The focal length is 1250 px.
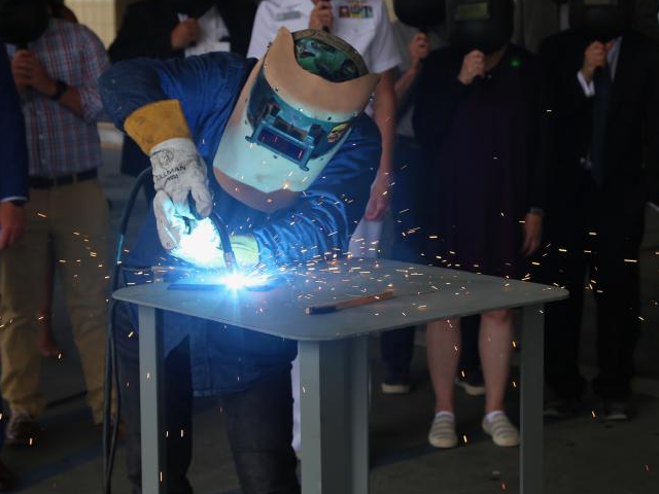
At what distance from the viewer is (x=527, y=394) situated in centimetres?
295

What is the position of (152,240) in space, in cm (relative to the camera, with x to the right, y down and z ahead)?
(-45, -2, 318)

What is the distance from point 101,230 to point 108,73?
1877mm

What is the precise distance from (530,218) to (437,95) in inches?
22.6

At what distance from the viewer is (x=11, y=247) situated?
4739 millimetres

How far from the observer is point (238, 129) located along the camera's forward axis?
2925 mm

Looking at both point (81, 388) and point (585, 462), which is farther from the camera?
point (81, 388)

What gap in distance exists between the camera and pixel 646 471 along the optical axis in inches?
173

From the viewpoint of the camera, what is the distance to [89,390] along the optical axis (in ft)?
16.0

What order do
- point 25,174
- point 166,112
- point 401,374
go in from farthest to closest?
1. point 401,374
2. point 25,174
3. point 166,112

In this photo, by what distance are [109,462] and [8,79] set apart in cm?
162

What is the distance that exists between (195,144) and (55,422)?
2417 millimetres

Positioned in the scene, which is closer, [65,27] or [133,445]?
[133,445]

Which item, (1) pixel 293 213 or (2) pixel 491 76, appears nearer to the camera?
(1) pixel 293 213

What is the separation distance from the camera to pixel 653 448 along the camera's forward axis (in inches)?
183

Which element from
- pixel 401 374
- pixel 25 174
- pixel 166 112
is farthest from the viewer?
pixel 401 374

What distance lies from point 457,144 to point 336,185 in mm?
1739

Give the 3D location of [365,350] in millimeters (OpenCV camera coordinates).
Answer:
(74, 217, 2639)

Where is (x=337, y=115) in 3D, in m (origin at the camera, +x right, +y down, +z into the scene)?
(0.02, -0.28, 2.72)

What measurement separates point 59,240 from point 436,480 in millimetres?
1705

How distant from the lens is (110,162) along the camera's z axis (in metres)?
13.0

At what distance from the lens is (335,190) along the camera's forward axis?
2.97 meters

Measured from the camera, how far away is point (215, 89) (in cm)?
303
